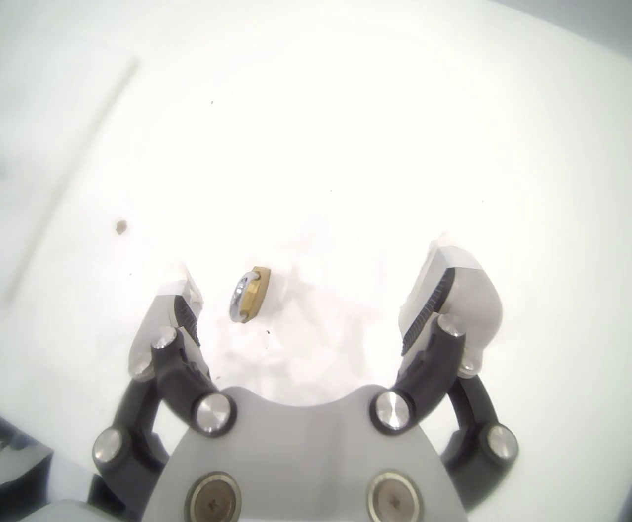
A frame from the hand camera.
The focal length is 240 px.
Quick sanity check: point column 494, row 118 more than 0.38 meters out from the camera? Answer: No.
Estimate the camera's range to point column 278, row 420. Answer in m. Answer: 0.056 meters.
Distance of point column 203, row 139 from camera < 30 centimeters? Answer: Yes.
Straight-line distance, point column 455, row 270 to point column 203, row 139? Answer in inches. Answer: 9.7 inches.
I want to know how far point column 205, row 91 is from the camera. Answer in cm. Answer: 23.6 centimeters.
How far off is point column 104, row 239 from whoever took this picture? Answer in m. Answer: 0.223 meters.
